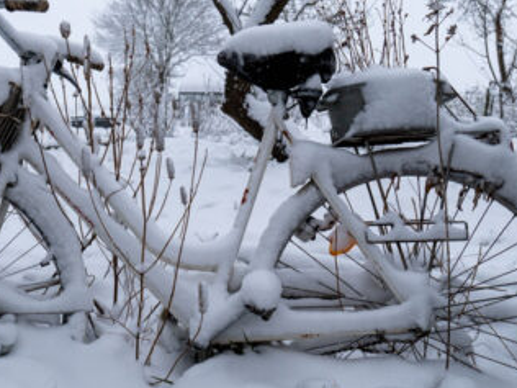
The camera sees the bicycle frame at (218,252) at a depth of 120.3 cm.
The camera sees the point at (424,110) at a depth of 110.7 cm.
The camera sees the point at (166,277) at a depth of 122.4 cm.
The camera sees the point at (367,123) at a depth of 110.3 cm.
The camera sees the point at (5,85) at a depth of 118.2 cm.
